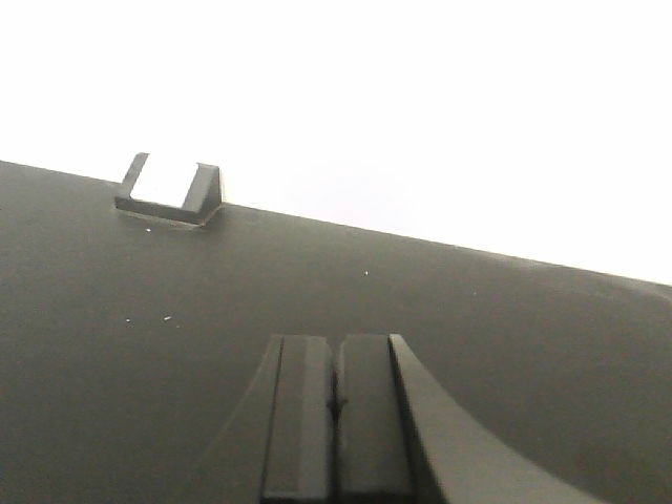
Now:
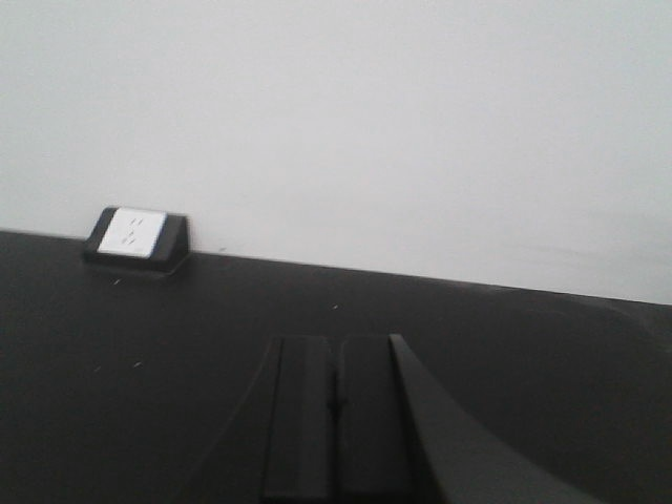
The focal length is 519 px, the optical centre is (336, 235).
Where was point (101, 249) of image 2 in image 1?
[133, 195]
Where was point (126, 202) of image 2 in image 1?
[158, 148]
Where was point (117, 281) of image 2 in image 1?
[147, 230]
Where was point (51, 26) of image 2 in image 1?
out of view
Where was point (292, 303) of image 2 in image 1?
[322, 266]
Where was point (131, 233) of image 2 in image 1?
[163, 181]
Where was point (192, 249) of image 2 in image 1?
[224, 200]
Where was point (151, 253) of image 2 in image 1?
[183, 203]
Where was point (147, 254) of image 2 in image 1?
[179, 204]
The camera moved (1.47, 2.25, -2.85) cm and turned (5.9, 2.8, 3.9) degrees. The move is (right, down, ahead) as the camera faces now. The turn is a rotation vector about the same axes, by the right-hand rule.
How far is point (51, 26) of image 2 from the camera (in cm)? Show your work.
Match in image 1: out of view, so can't triangulate
Depth ≈ 78.1 cm
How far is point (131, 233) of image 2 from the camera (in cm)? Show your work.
Match in image 1: (163, 181)
Lens distortion: small
With the camera's turn undone = (163, 181) rotated by (-5.9, -2.8, -3.9) degrees = (134, 247)
Disparity in y = 247 - 233 = 14 px
Pixels from centre = 247 - 235 = 12 px
Depth = (focal length × move down - pixels from centre × move ahead) / disparity = (519 × 2.25 - 12 × (-2.85)) / 14 = (1167.75 - (-34.2)) / 14 = 1201.95 / 14 = 85.9 cm
